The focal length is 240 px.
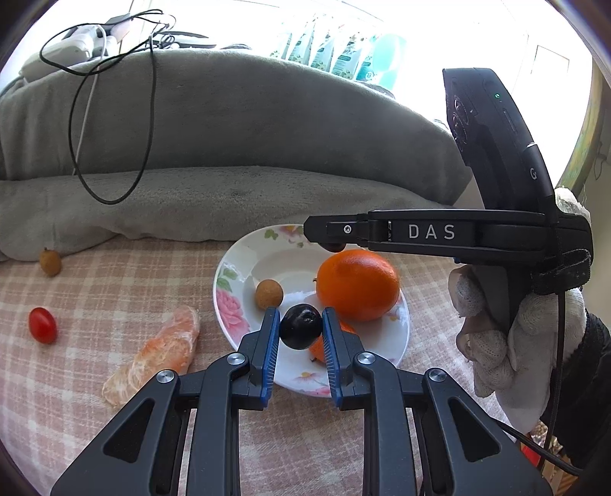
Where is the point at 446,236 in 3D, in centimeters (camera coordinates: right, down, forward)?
(5.6, -0.6, 7.8)

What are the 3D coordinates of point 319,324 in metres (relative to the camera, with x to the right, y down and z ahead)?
(0.009, 0.034, 0.110)

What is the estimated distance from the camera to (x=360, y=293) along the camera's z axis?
0.181 meters

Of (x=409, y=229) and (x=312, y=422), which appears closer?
(x=409, y=229)

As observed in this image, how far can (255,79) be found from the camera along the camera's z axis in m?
0.180

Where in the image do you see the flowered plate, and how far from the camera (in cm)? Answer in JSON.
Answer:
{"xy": [230, 301], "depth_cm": 17.2}

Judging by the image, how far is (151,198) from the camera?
7.26 inches

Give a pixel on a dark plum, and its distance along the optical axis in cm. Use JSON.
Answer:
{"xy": [300, 331], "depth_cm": 10.4}

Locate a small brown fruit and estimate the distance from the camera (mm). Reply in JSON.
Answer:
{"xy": [269, 293], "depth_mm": 193}

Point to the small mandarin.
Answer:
(318, 349)

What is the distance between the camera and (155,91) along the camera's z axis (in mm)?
152

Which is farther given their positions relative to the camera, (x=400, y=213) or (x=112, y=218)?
(x=112, y=218)

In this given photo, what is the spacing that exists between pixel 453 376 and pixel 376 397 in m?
0.219

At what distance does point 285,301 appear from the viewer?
211 mm

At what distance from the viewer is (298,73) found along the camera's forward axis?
0.617 ft

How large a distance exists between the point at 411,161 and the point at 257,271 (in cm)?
27.4

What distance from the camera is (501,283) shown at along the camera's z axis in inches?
3.37

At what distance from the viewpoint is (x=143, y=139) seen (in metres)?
0.181

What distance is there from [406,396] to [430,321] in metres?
0.229

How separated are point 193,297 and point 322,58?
642 millimetres

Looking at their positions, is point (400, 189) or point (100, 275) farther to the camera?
point (400, 189)
